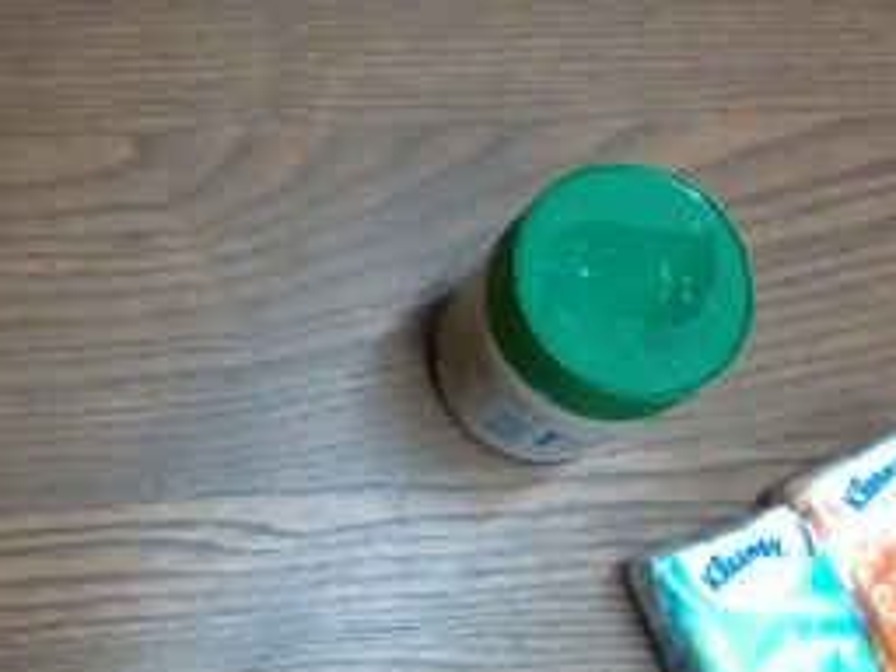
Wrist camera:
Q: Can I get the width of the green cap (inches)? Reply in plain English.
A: Best guess: 2.7 in.
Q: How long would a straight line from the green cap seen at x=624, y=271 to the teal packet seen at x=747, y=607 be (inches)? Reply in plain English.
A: Around 4.4 in.
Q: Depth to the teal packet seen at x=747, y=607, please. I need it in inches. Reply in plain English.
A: 12.9 in from the camera.
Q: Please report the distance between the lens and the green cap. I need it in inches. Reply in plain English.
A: Approximately 11.5 in.
